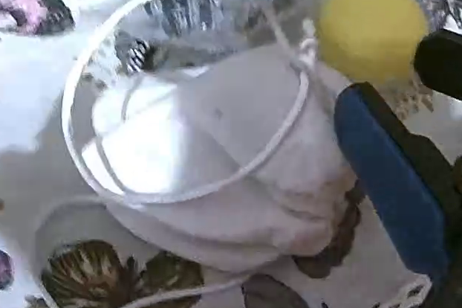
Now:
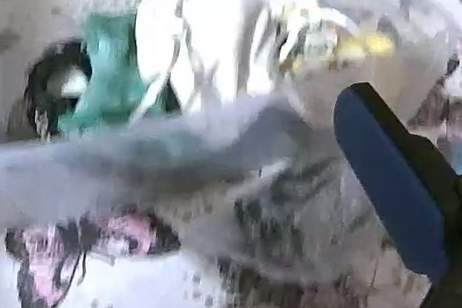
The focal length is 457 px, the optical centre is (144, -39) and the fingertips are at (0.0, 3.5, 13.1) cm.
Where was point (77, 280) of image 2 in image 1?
out of view
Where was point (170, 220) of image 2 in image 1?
out of view
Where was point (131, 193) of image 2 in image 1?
out of view
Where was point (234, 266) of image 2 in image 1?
[131, 44]
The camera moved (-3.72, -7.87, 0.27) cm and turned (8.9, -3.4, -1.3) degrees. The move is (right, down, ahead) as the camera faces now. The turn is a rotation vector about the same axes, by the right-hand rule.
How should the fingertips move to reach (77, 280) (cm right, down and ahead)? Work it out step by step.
Same point in image 1: out of view, so can't triangulate
Depth ~ 16.8 cm
Right of the camera ~ -3.0 cm
Down from the camera ~ 14.4 cm
From the fingertips = (right, down, depth) - fingertips = (-3.0, 14.4, 16.8) - (0.0, 3.5, 13.1) = (-3.0, 10.9, 3.7) cm
Between the fingers? no
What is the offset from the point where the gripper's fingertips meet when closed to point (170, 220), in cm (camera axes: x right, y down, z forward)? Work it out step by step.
Same point in image 1: out of view, so can't triangulate
Depth ~ 19.6 cm
Right of the camera ~ 1.3 cm
Down from the camera ~ 12.5 cm
From the fingertips = (right, down, depth) - fingertips = (1.3, 12.5, 19.6) - (0.0, 3.5, 13.1) = (1.3, 9.0, 6.5) cm
Between the fingers? no
